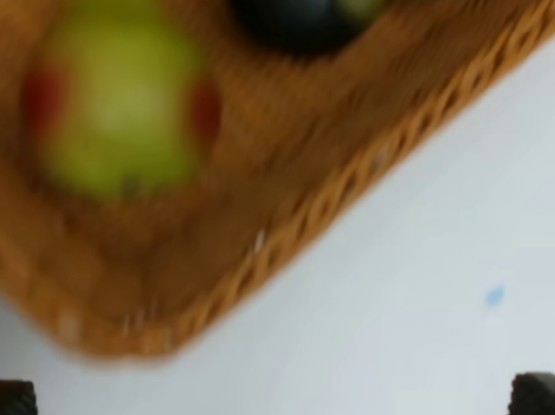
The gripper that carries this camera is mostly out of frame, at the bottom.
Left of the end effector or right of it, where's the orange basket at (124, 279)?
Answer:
left
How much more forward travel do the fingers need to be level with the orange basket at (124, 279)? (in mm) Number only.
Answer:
129
